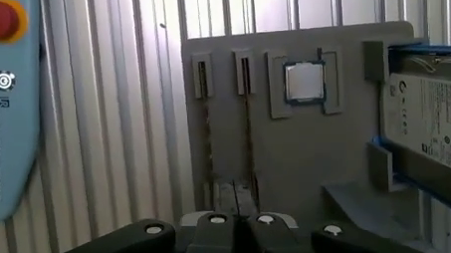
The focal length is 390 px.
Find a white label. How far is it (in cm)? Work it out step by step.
Location: (429, 113)
Edge pixels: (427, 157), (429, 78)
Apparent size = sqrt((429 - 427)**2 + (157 - 78)**2) = 79 px
Actual size ~ 5.8 cm
Depth = focal length * actual size / apparent size = 390 * 5.8 / 79 = 28.6 cm
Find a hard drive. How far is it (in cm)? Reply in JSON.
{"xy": [449, 127], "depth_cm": 25.6}
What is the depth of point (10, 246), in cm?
37.2
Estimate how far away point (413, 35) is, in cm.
34.9
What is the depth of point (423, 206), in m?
0.371
